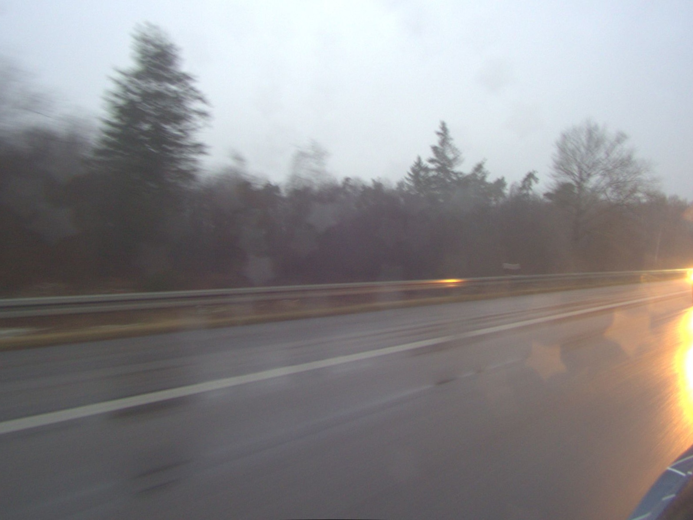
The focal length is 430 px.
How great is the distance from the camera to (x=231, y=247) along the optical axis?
133ft

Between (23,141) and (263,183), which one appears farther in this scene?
(263,183)

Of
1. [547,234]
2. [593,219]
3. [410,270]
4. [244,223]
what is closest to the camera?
[410,270]

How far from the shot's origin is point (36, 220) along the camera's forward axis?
24.8m

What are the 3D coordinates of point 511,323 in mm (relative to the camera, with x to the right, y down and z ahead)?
(3771, 1395, 9988)

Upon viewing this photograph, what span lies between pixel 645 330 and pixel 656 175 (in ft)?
156

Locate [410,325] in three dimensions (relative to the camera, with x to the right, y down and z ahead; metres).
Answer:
(1.41, 1.40, 9.61)

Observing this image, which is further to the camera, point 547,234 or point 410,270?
point 547,234

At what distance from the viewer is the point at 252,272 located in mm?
27549

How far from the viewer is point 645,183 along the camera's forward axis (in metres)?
43.4

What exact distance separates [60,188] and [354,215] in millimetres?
19187

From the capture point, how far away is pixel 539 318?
10.8m

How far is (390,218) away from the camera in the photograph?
98.0 ft

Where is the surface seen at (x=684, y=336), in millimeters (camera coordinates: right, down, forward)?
(6460, 1407, 8421)

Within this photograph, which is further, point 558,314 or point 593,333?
point 558,314

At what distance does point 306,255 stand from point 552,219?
35821mm

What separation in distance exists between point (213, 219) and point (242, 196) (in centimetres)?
454

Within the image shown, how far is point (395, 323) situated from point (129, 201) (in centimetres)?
5931

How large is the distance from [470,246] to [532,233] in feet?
106

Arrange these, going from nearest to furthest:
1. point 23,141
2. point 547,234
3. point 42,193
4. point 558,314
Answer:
point 558,314 < point 23,141 < point 42,193 < point 547,234

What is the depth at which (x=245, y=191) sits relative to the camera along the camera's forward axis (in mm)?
44583

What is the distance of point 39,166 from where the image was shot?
85.0 feet

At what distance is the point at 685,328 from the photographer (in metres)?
9.31
